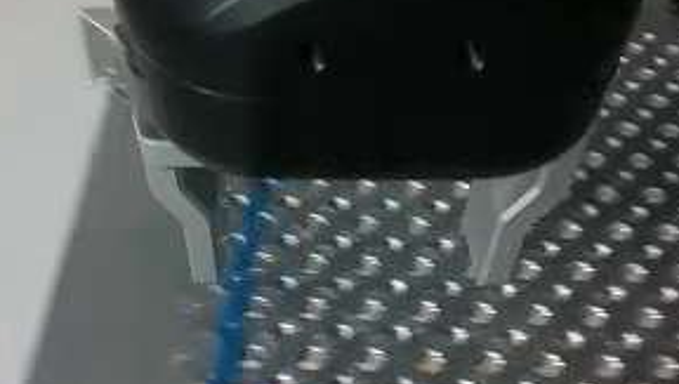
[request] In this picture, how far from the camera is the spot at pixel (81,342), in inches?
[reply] 9.2 inches.
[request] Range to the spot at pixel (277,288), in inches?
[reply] 10.1 inches.
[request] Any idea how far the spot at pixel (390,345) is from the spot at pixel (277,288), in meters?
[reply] 0.046 meters.
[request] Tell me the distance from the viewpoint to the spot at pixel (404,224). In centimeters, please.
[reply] 28.2 centimeters.
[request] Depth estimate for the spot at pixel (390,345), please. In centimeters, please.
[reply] 24.4 centimeters.
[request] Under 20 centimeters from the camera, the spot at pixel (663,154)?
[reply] Nope.
